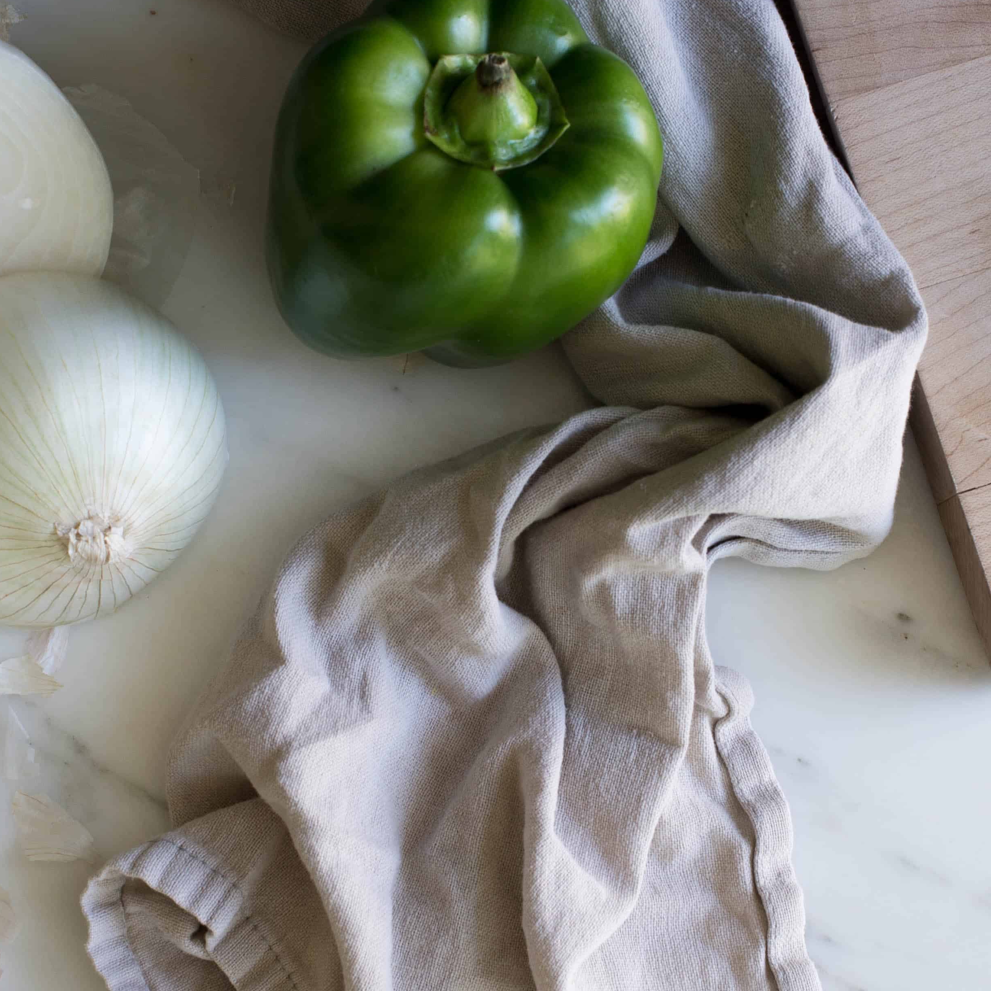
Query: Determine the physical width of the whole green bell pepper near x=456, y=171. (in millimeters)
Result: Probably around 95 millimeters.
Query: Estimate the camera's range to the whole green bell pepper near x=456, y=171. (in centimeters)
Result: 49.1 centimeters from the camera.
